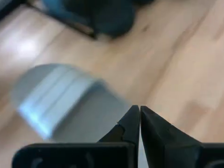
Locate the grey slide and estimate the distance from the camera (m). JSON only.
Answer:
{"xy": [63, 102], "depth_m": 0.192}

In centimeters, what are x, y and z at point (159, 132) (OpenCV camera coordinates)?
(2.1, 2.1, 6.4)

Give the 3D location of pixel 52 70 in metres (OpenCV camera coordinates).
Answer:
(-0.096, -0.021, 0.253)

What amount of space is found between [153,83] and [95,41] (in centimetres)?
14.0

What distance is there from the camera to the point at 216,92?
0.228m

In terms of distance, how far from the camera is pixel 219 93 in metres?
0.226

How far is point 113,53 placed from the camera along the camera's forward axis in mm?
282

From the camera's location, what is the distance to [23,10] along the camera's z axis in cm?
35.8

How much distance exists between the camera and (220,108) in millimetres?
218

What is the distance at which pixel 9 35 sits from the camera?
335mm

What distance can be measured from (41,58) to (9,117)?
0.116 meters

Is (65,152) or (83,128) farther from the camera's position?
(83,128)

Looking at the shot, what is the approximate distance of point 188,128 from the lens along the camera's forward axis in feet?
0.704

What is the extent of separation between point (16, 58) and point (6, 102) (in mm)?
88

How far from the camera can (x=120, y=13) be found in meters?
0.279

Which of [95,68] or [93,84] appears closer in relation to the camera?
[93,84]

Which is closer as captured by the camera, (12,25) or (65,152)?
(65,152)

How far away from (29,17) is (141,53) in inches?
10.24
